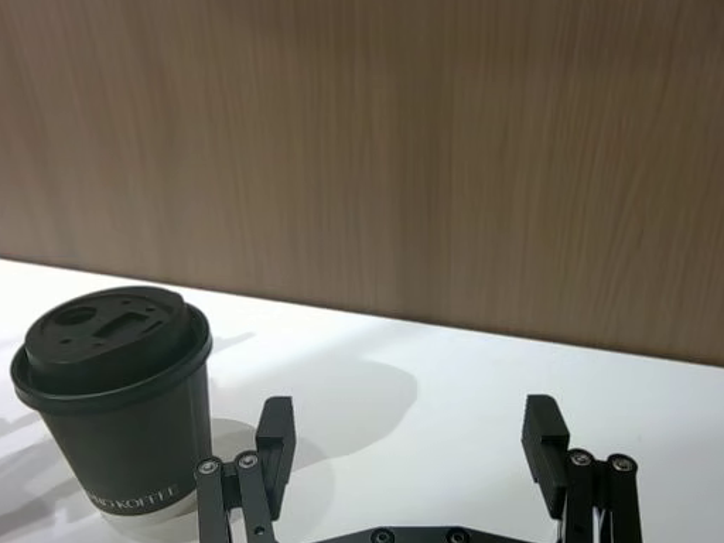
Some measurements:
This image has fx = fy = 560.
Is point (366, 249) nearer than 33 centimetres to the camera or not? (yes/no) No
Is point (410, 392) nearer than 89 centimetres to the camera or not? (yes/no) Yes
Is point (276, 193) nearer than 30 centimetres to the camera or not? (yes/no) No
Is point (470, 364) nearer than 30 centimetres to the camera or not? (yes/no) No
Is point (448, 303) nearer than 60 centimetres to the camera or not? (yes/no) Yes
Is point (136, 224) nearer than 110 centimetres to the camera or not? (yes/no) Yes
